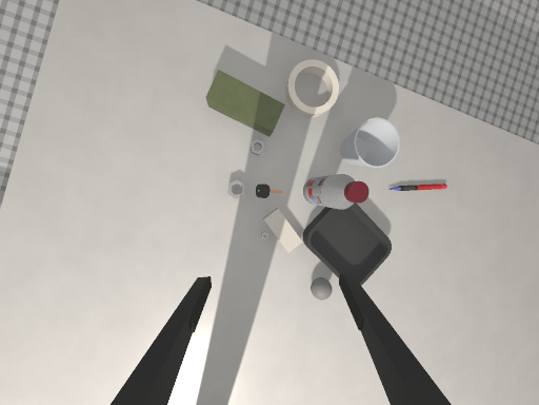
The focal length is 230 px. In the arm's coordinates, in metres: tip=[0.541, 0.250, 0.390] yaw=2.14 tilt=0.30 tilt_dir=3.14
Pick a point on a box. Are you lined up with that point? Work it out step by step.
Box: at (282, 230)
Spot straight below the gripper: (246, 215)
Gap right in the picture: about 0.069 m
Gap up in the picture: about -0.029 m
Picture right, in the arm's axes = (cos(yaw), sin(yaw)) = (cos(2.14), sin(2.14)) = (-0.539, 0.842)
Picture up, in the arm's axes = (-sin(yaw), cos(yaw)) = (-0.842, -0.539)
Move = gap right * picture right + gap up * picture up = 0.069 * (-0.539, 0.842) + (-0.029) * (-0.842, -0.539) = (-0.013, 0.074) m
New position = tip + move = (0.541, 0.250) + (-0.013, 0.074) = (0.528, 0.324) m
Distance to move = sqrt((-0.013)^2 + 0.074^2) = 0.075 m
Lined up (within 0.02 m)? 0.075 >= 0.02, so no
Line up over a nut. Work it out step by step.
Nut: at (237, 182)
Spot straight below the gripper: (246, 215)
Gap right in the picture: about -0.016 m
Gap up in the picture: about 0.065 m
Picture right, in the arm's axes = (cos(yaw), sin(yaw)) = (cos(2.14), sin(2.14)) = (-0.539, 0.842)
Picture up, in the arm's axes = (-sin(yaw), cos(yaw)) = (-0.842, -0.539)
Move = gap right * picture right + gap up * picture up = -0.016 * (-0.539, 0.842) + 0.065 * (-0.842, -0.539) = (-0.046, -0.049) m
New position = tip + move = (0.541, 0.250) + (-0.046, -0.049) = (0.495, 0.201) m
Distance to move = sqrt((-0.046)^2 + (-0.049)^2) = 0.067 m
Already lined up (within 0.02 m)? 0.067 >= 0.02, so no
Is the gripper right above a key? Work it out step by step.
Key: at (264, 191)
Spot straight below the gripper: (246, 215)
Gap right in the picture: about 0.038 m
Gap up in the picture: about 0.048 m
Picture right, in the arm's axes = (cos(yaw), sin(yaw)) = (cos(2.14), sin(2.14)) = (-0.539, 0.842)
Picture up, in the arm's axes = (-sin(yaw), cos(yaw)) = (-0.842, -0.539)
Move = gap right * picture right + gap up * picture up = 0.038 * (-0.539, 0.842) + 0.048 * (-0.842, -0.539) = (-0.061, 0.006) m
New position = tip + move = (0.541, 0.250) + (-0.061, 0.006) = (0.480, 0.256) m
Distance to move = sqrt((-0.061)^2 + 0.006^2) = 0.061 m
Lined up (within 0.02 m)? 0.061 >= 0.02, so no
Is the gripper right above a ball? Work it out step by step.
Ball: at (321, 288)
Spot straight below the gripper: (246, 215)
Gap right in the picture: about 0.141 m
Gap up in the picture: about -0.144 m
Picture right, in the arm's axes = (cos(yaw), sin(yaw)) = (cos(2.14), sin(2.14)) = (-0.539, 0.842)
Picture up, in the arm's axes = (-sin(yaw), cos(yaw)) = (-0.842, -0.539)
Move = gap right * picture right + gap up * picture up = 0.141 * (-0.539, 0.842) + (-0.144) * (-0.842, -0.539) = (0.045, 0.196) m
New position = tip + move = (0.541, 0.250) + (0.045, 0.196) = (0.586, 0.446) m
Distance to move = sqrt(0.045^2 + 0.196^2) = 0.201 m
Lined up (within 0.02 m)? 0.201 >= 0.02, so no
